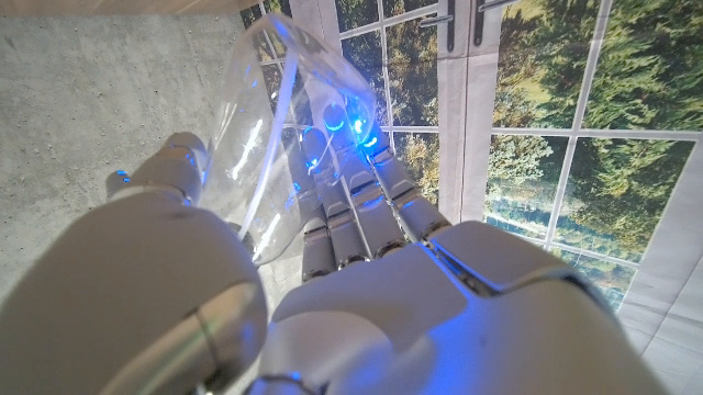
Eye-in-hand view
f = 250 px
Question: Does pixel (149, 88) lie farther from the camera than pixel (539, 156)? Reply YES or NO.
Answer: YES

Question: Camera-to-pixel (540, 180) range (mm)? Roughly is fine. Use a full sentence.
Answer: In camera coordinates, pixel (540, 180) has a depth of 433 mm.

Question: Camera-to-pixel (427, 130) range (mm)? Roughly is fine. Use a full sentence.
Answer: In this image, the depth of pixel (427, 130) is roughly 528 mm.

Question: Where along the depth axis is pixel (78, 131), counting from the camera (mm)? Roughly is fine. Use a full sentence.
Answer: The depth at pixel (78, 131) is 543 mm.

